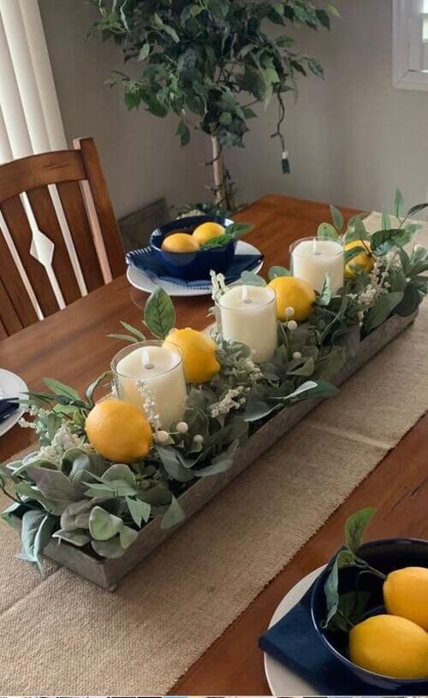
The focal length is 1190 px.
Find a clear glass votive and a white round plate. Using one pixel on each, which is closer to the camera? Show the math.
Clear glass votive: at (152, 378), depth ≈ 137.7 cm
White round plate: at (183, 290), depth ≈ 188.6 cm
Comparison: 137.7 < 188.6
Closer to the camera: clear glass votive
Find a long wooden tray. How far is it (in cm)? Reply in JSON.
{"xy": [222, 480], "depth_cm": 143.5}
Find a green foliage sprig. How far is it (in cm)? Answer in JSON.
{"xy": [349, 558], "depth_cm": 121.5}
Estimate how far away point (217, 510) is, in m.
1.416
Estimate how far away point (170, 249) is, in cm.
188.4
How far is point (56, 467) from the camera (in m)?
1.345
